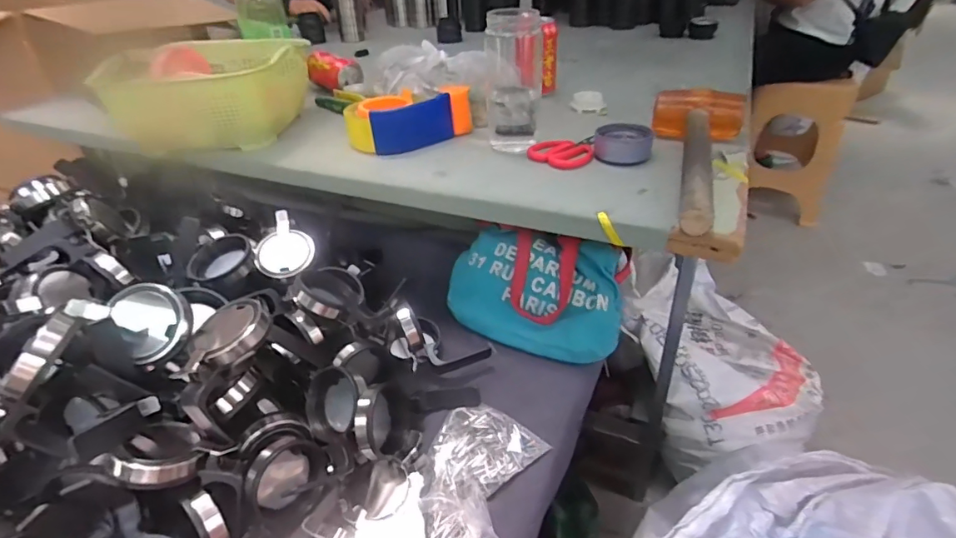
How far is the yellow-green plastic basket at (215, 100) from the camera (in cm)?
74.9
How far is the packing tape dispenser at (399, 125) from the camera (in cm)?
69.2
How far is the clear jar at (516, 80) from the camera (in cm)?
60.8
